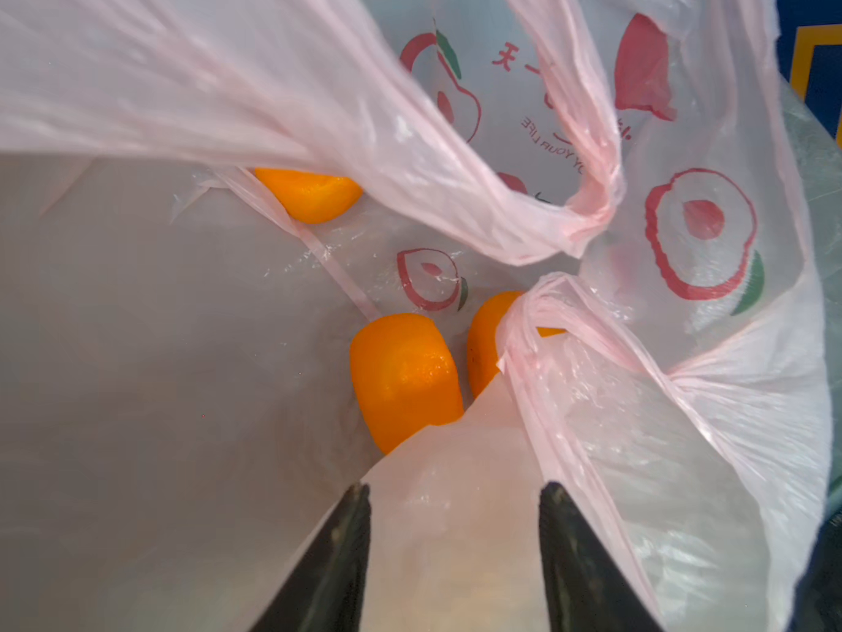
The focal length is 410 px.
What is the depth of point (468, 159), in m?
0.069
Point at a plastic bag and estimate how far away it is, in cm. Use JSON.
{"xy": [88, 320], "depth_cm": 25.4}
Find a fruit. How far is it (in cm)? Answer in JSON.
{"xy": [480, 341], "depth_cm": 24.4}
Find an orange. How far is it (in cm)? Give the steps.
Position in the image: (399, 354)
Opposite edges: (356, 397), (451, 356)
Apparent size = √((451 − 356)² + (397 − 356)²) = 103 px
True size ≈ 5.3 cm
Depth = focal length × true size / apparent size = 410 × 5.3 / 103 = 21.1 cm
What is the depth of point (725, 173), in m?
0.171
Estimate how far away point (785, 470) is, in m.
0.142
